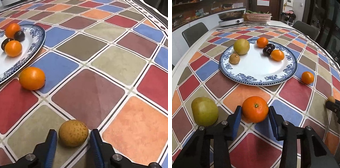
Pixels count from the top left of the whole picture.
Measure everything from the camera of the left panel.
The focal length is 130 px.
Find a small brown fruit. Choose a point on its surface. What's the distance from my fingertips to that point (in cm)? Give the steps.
Where the fingertips would meet: pixel (74, 133), depth: about 12.9 cm
Small brown fruit: pixel (73, 133), depth: about 10.9 cm
Ahead = object depth - fingertip depth = 10.9 - 12.9 = -2.0 cm
Right of the fingertips: about -0.1 cm
Down from the fingertips: about -0.6 cm
Straight-line distance = sqrt(ahead^2 + right^2 + down^2) = sqrt((-2.0)^2 + (-0.1)^2 + (-0.6)^2) = 2.1 cm
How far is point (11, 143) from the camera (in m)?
0.130
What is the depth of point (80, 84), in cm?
16.3
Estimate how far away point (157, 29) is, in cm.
23.6
